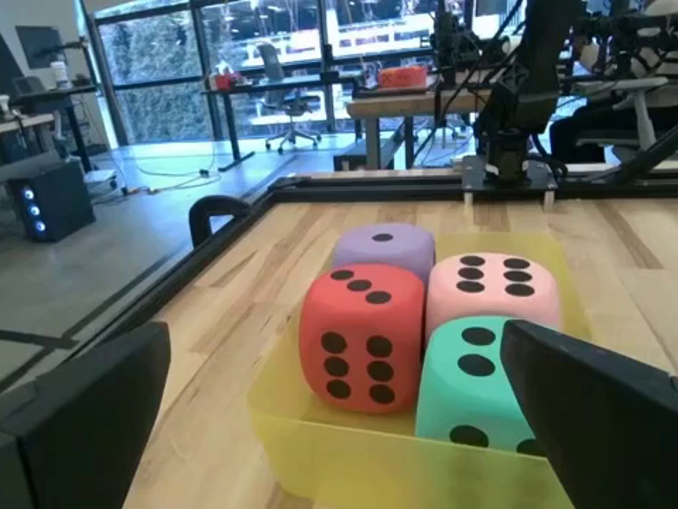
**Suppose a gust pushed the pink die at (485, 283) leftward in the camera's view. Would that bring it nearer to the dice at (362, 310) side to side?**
yes

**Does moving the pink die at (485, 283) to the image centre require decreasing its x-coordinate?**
yes

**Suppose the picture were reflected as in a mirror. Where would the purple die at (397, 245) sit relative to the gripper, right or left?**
left

